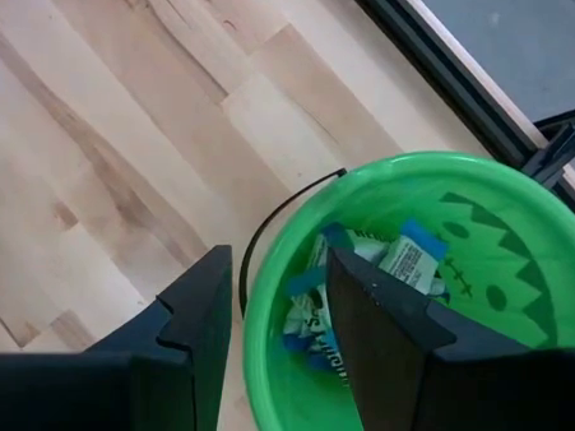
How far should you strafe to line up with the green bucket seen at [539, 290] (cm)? right by 13.7cm
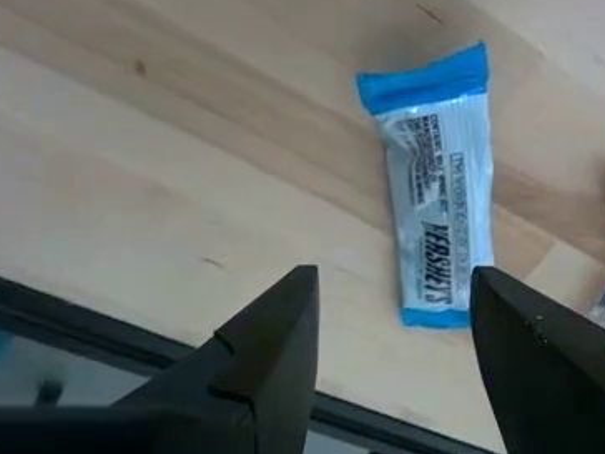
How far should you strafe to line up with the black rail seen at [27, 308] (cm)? left by 11.4cm
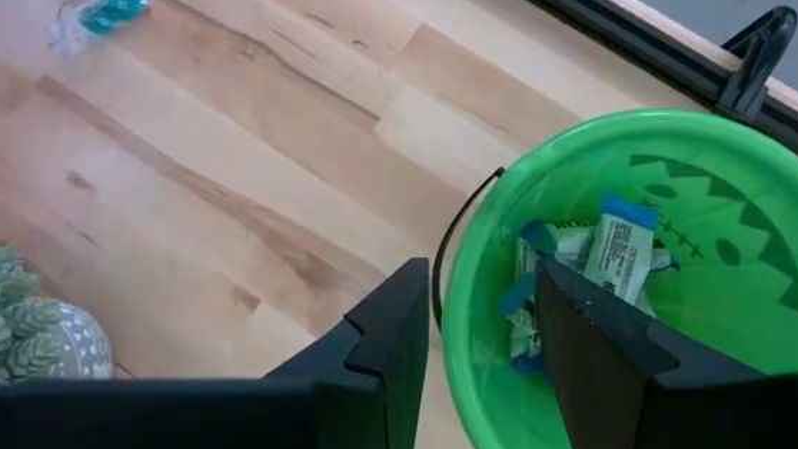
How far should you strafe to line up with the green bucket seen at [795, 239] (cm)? right by 13.6cm
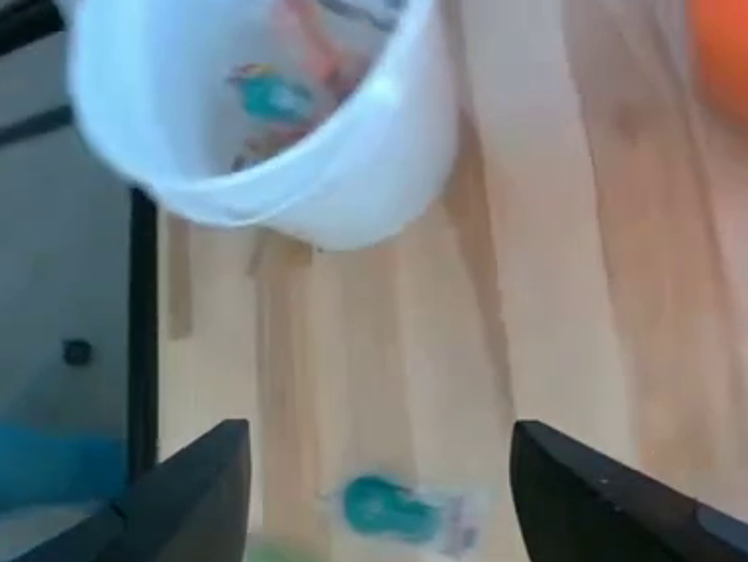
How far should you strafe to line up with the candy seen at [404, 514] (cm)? right by 1.8cm
